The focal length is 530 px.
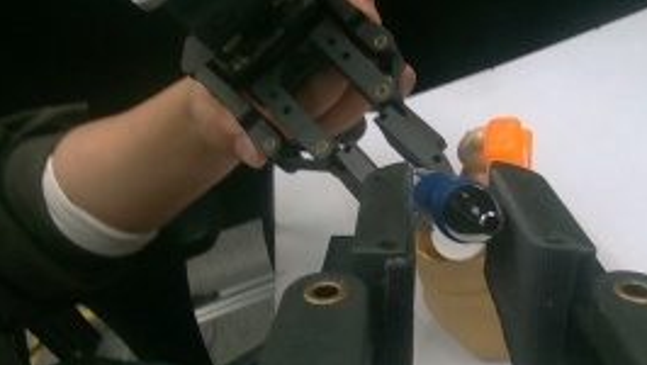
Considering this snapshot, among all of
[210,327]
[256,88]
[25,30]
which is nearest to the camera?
[256,88]

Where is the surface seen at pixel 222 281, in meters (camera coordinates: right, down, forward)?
(-0.277, 0.277, 1.544)

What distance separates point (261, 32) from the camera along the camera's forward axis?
226 mm

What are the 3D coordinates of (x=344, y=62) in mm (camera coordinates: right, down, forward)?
(9, -50, 218)

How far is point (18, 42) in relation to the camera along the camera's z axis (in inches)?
41.89

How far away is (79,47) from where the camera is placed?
1082 mm

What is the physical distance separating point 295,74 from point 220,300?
132.1cm

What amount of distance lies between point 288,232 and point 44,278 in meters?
0.186

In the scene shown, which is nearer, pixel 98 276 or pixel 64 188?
pixel 64 188

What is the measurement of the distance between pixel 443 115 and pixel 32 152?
0.340 metres

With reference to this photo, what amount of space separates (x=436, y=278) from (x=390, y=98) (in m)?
0.092

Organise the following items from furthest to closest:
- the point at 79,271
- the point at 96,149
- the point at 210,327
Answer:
the point at 210,327, the point at 79,271, the point at 96,149

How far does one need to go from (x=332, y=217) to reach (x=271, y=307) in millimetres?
1009

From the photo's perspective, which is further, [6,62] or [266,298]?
[266,298]

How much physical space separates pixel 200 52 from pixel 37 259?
268 millimetres

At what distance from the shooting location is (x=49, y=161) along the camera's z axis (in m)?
0.412

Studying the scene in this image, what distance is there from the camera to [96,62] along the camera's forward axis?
1.102 m

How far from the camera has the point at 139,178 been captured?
0.408 metres

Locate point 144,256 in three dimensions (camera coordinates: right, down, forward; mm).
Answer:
(-152, 64, 482)

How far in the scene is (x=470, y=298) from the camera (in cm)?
24.2

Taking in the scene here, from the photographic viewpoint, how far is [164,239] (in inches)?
19.27

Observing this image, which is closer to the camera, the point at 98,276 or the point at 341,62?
the point at 341,62

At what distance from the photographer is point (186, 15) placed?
20.6 cm
